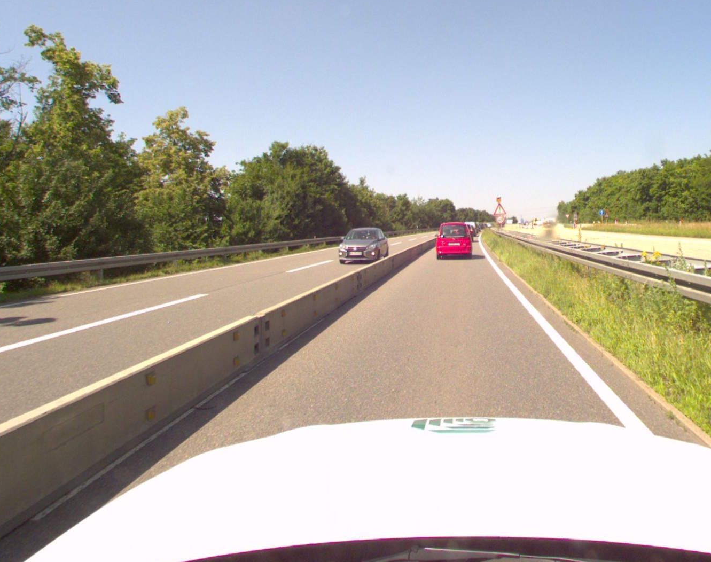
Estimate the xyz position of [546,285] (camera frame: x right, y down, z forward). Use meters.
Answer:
(3.86, 0.10, 10.05)

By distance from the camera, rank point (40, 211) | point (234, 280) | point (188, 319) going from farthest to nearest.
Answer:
point (40, 211), point (234, 280), point (188, 319)

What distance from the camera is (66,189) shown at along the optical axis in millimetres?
19553

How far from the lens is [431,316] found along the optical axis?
8.74m

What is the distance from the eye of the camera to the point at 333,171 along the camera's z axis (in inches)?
2238

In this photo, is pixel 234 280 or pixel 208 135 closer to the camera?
pixel 234 280

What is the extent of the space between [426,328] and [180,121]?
99.6 ft

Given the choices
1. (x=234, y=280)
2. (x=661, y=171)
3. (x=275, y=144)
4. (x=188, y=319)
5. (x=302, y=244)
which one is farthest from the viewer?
(x=661, y=171)

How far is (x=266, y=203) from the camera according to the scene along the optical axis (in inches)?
1588

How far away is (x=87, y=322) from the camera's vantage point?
9867 millimetres

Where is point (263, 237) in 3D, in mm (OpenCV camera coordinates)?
(-5633, -2810, 34463)

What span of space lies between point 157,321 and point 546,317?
651 cm

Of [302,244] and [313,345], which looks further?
[302,244]

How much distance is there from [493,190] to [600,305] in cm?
3600

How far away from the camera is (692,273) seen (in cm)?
520

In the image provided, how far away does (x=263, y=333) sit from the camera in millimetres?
6480

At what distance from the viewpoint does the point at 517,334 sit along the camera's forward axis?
274 inches

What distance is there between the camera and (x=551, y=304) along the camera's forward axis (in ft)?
29.9

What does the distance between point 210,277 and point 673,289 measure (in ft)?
49.2

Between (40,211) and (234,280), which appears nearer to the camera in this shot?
(234,280)

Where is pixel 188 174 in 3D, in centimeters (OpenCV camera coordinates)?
(-980, -644, 3297)

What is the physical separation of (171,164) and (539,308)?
1112 inches

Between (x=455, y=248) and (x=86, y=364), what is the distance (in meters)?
17.4
